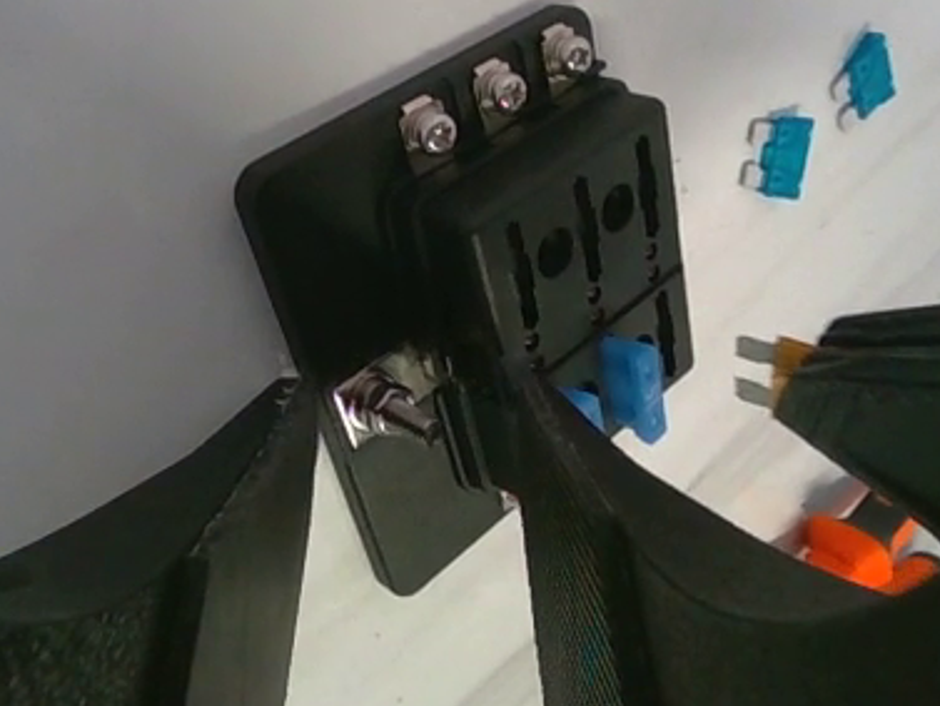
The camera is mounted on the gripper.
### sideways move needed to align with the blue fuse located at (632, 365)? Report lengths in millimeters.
41 millimeters right

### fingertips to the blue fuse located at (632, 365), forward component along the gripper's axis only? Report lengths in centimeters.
0.6 centimeters

